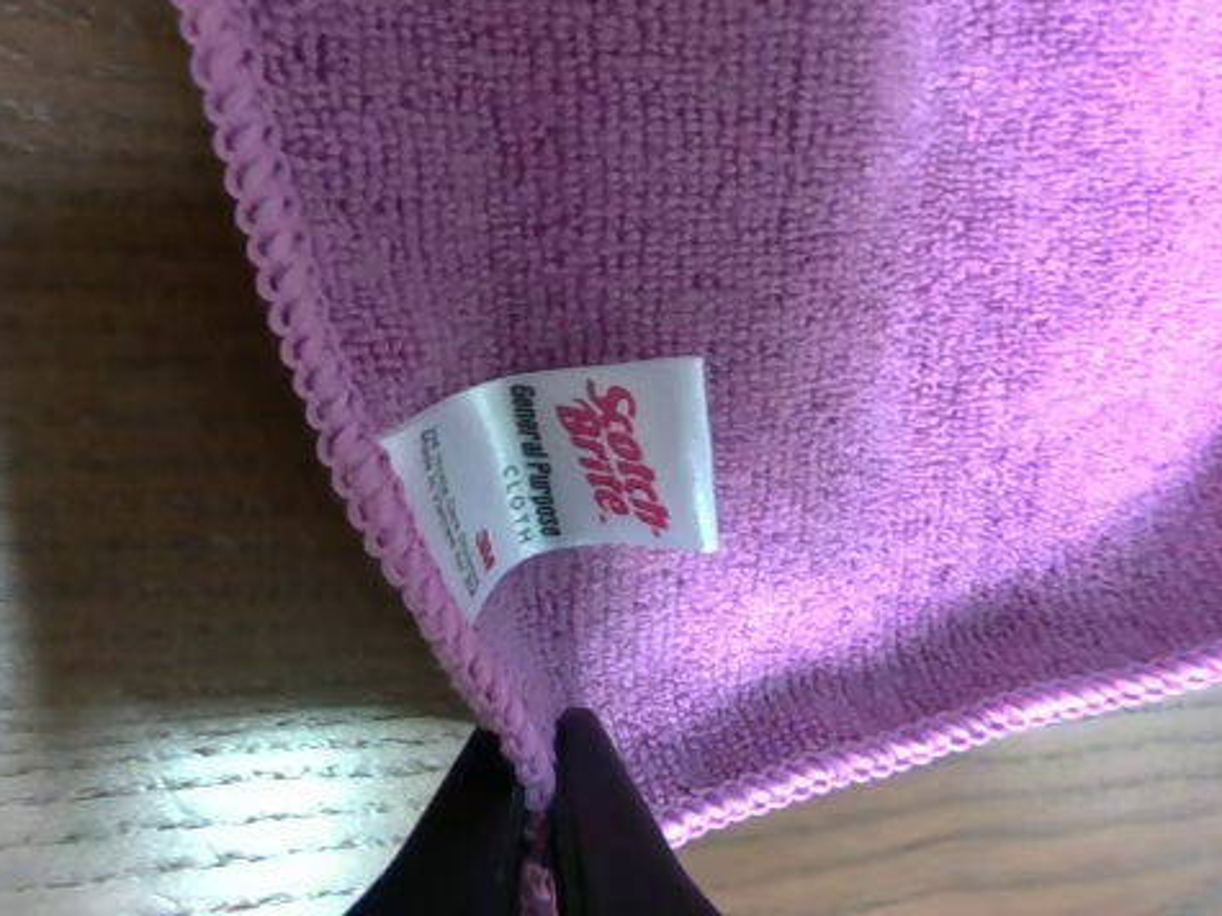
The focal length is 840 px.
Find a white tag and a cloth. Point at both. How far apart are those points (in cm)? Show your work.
White tag: pixel (554, 485), depth ≈ 8.6 cm
Cloth: pixel (865, 297), depth ≈ 9.4 cm
Difference across the image ≈ 4.1 cm
Depth difference = 9.4 - 8.6 = 0.8 cm
Total distance = sqrt(difference across the image^2 + depth difference^2) = sqrt(4.1^2 + 0.8^2) = 4.2 cm
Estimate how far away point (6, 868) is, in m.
0.09
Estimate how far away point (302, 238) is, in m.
0.07
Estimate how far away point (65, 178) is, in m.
0.07
